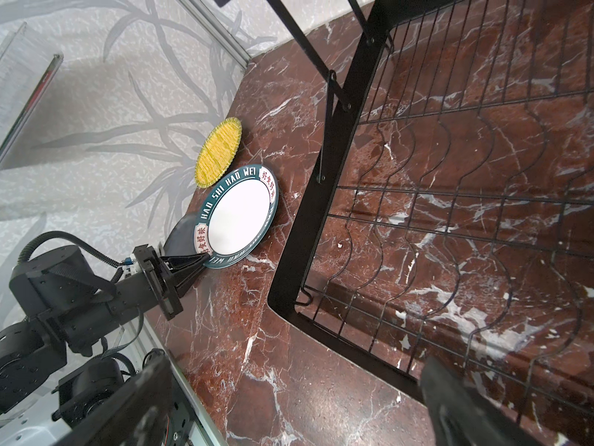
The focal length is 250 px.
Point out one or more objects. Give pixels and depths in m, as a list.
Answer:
- yellow woven plate [218,151]: 0.635 m

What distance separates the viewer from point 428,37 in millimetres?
347

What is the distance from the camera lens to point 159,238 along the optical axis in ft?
2.32

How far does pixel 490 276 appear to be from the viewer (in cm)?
22.3

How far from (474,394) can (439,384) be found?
0.01 m

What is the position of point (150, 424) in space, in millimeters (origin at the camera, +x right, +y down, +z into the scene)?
(-48, 61, 81)

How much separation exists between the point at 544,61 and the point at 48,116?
0.81m

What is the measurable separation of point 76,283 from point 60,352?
0.08m

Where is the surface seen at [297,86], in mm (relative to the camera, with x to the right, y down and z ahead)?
(1, -265, 522)

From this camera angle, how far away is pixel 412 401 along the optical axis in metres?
0.23

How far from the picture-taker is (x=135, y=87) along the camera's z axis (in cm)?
61.3

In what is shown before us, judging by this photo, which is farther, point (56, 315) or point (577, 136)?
point (56, 315)

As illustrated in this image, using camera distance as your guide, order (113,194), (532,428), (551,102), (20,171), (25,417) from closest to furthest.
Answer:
(532,428) → (551,102) → (25,417) → (20,171) → (113,194)

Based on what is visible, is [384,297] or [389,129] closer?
[384,297]

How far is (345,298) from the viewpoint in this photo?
0.992 ft

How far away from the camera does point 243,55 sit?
753 mm

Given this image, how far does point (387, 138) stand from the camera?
33.9 cm

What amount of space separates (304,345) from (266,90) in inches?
20.97
